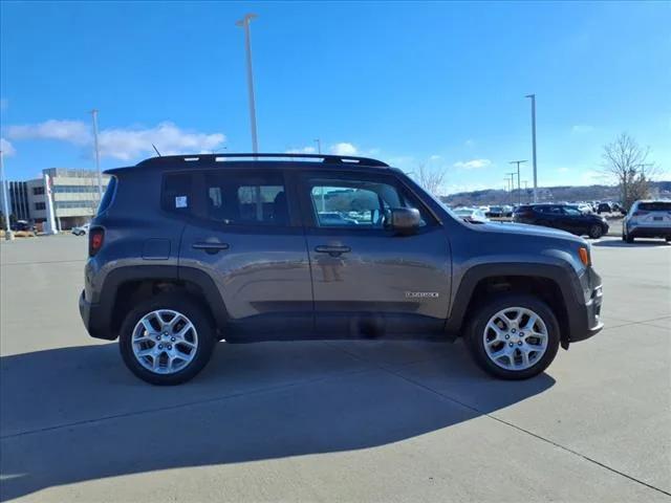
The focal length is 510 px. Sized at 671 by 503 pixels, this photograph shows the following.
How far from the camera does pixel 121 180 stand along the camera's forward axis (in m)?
4.45

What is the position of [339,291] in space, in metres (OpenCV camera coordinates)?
(0.03, 0.34, 4.31)

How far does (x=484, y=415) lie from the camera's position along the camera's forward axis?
12.1 ft

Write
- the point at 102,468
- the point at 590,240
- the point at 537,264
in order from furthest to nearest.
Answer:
the point at 590,240 → the point at 537,264 → the point at 102,468

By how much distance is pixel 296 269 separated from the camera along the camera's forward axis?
14.1 feet

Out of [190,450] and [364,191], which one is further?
[364,191]

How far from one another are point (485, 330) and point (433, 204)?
46.4 inches

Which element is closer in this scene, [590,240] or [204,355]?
[204,355]

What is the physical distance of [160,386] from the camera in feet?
14.3

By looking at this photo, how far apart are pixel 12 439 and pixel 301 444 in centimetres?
199

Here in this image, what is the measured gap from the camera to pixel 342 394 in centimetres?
411

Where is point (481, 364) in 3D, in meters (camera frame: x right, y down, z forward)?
(1.26, 0.97, 4.36)

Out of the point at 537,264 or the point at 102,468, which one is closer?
the point at 102,468

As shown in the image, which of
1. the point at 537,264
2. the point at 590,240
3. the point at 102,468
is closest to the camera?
the point at 102,468

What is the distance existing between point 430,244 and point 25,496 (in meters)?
3.26

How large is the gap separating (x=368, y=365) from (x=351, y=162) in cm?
192

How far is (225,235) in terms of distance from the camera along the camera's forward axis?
4309mm

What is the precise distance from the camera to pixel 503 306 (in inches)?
170

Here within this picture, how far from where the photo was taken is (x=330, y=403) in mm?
3924

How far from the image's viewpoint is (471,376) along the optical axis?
4.50 meters

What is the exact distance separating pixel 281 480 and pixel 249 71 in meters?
15.0

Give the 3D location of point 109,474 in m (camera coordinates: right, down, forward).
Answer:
(-1.33, 1.31, 2.98)

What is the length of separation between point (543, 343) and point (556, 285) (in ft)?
1.70
